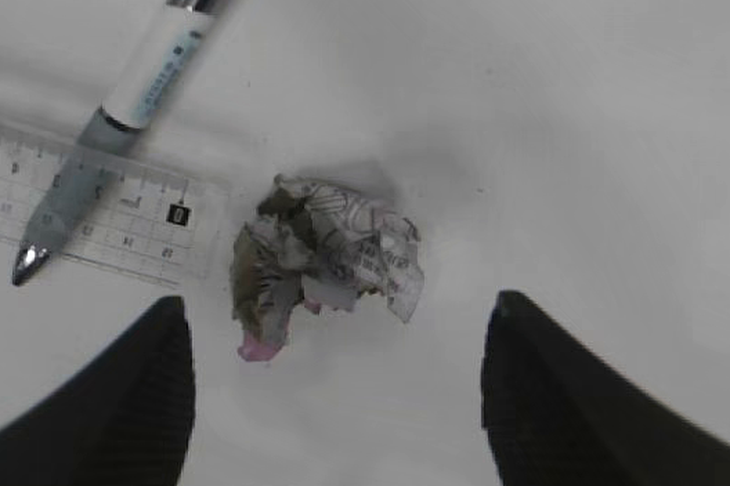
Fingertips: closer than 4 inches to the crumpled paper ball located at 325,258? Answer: yes
